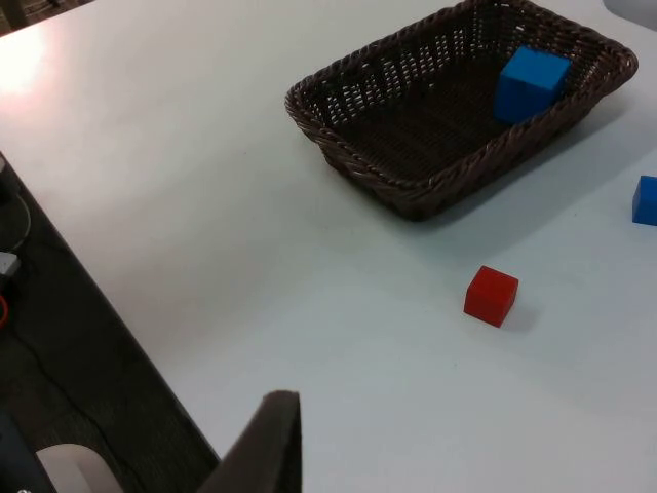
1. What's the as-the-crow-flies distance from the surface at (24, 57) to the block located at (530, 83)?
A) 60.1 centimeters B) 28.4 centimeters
A
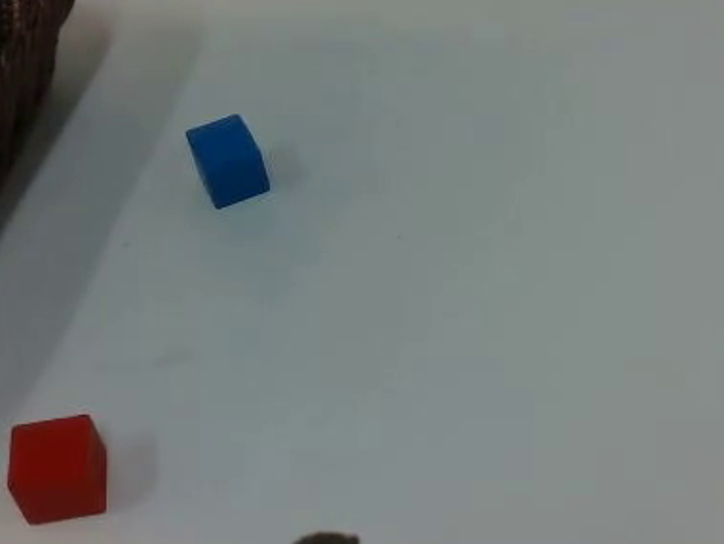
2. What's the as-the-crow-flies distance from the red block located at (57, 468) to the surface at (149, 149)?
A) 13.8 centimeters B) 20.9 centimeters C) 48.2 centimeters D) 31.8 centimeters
B
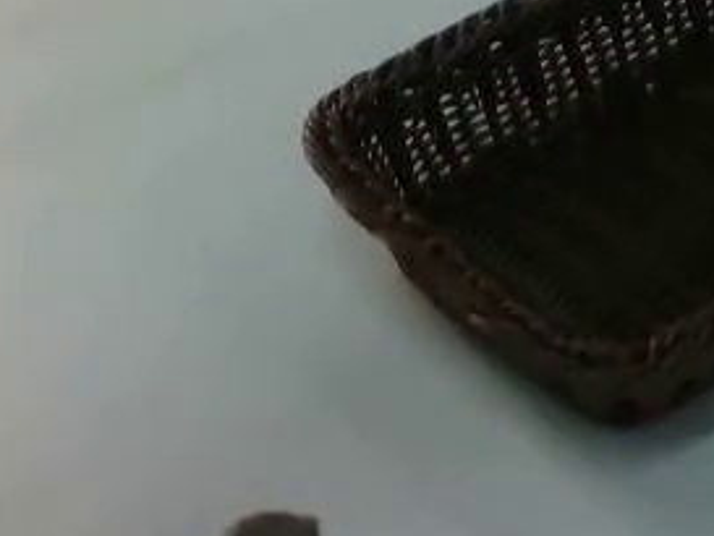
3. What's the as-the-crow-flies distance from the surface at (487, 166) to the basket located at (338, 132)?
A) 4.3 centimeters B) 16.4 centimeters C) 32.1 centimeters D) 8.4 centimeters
D
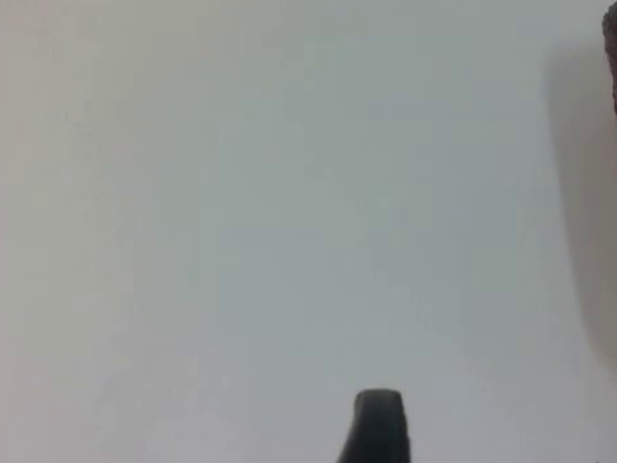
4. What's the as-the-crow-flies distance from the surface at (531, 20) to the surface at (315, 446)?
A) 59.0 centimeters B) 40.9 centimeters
B
